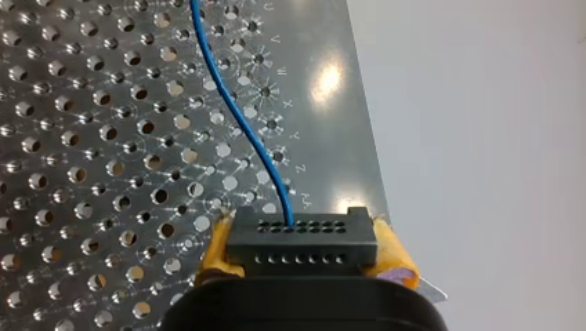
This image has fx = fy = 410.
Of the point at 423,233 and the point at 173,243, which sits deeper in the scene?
the point at 423,233
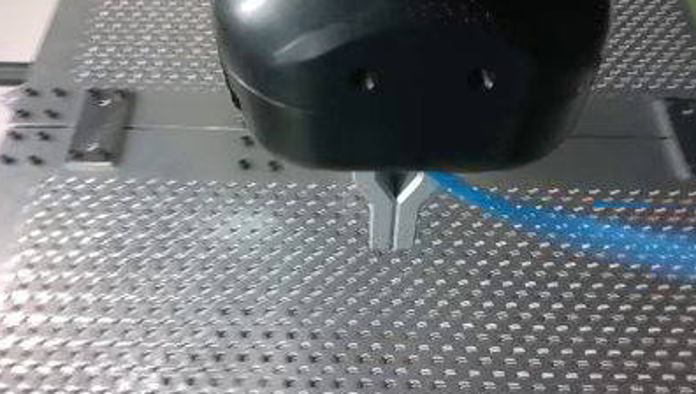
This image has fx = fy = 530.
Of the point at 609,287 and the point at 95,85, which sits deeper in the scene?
the point at 95,85
